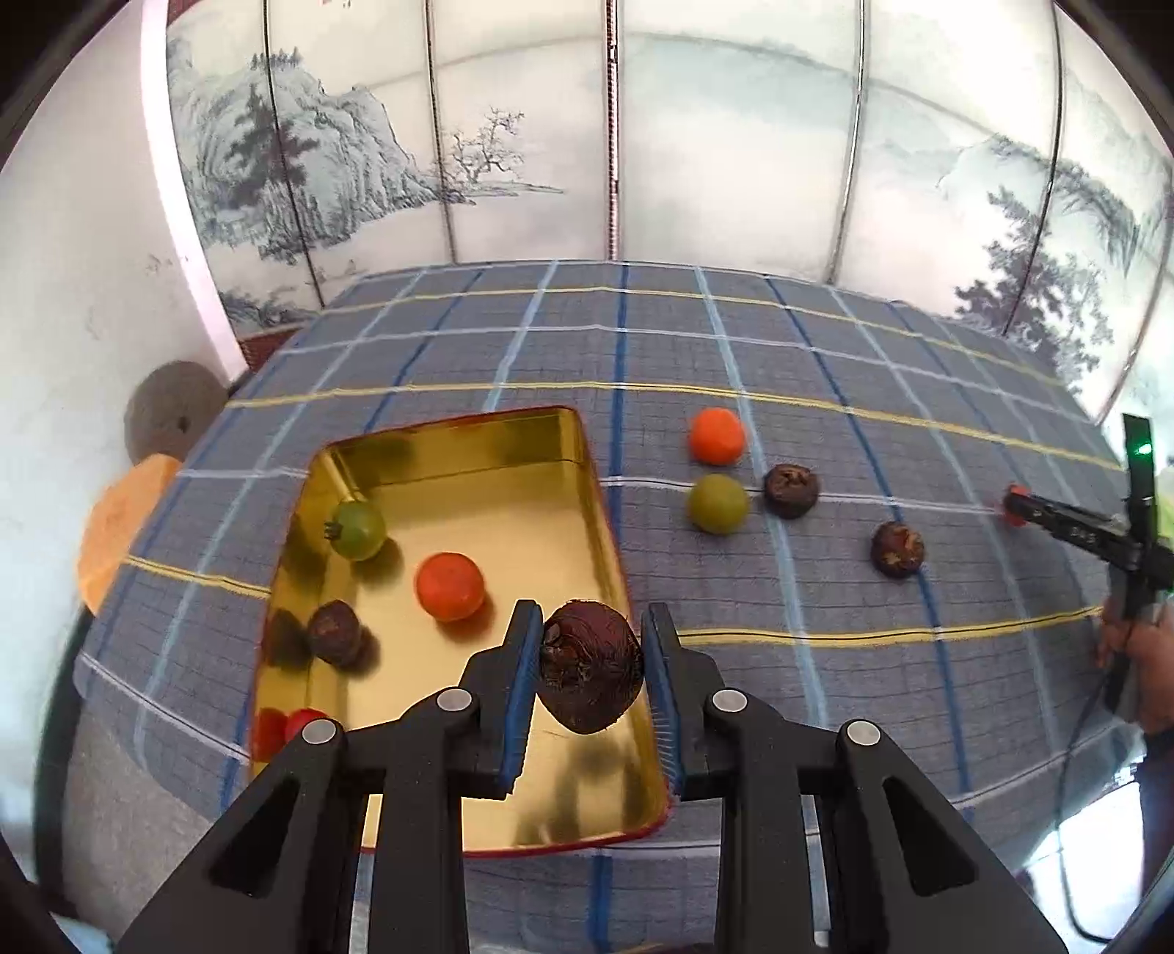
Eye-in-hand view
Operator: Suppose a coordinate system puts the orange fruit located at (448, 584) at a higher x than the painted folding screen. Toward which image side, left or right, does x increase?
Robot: Left
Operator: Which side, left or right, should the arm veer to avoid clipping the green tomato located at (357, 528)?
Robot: Right
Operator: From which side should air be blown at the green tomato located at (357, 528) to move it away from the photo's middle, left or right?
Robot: Right
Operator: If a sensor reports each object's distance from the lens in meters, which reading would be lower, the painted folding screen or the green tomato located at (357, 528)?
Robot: The green tomato
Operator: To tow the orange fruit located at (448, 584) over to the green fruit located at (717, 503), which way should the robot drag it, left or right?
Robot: Right
